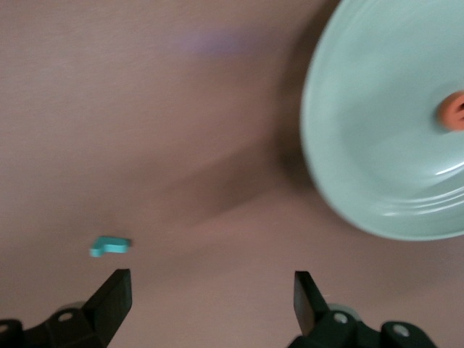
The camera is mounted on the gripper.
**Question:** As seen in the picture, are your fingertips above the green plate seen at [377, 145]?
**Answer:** no

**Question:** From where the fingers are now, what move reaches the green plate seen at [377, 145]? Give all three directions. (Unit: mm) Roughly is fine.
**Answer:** 112 millimetres to the right, 76 millimetres up and 41 millimetres forward

